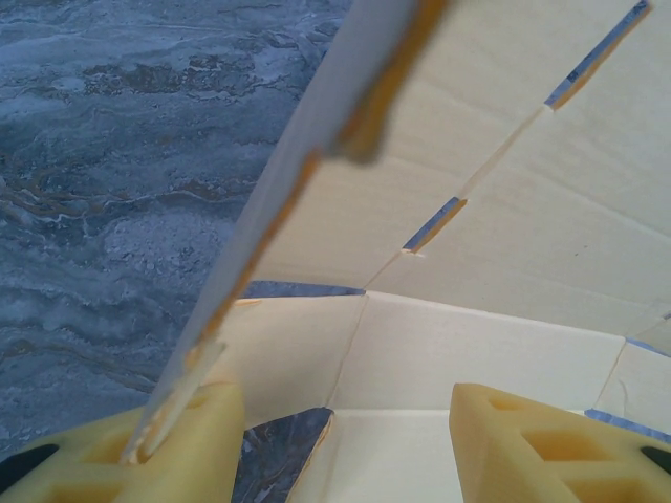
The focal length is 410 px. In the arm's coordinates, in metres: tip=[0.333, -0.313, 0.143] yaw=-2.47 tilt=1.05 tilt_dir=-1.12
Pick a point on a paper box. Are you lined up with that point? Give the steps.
Paper box: pixel (493, 200)
Spot straight below the gripper: (254, 458)
Offset right in the picture ≈ 0.023 m
Offset up in the picture ≈ 0.038 m
Picture right, in the arm's axes = (cos(yaw), sin(yaw)) = (cos(-2.47), sin(-2.47)) = (-0.783, -0.622)
Picture up, in the arm's axes = (-sin(yaw), cos(yaw)) = (0.622, -0.783)
Move = offset right × picture right + offset up × picture up = 0.023 × (-0.783, -0.622) + 0.038 × (0.622, -0.783) = (0.006, -0.044) m
New position = tip + move = (0.333, -0.313) + (0.006, -0.044) = (0.339, -0.357) m
Distance to move = √(0.006² + (-0.044)²) = 0.044 m
Lined up (within 0.02 m)? 0.044 ≥ 0.02, so no
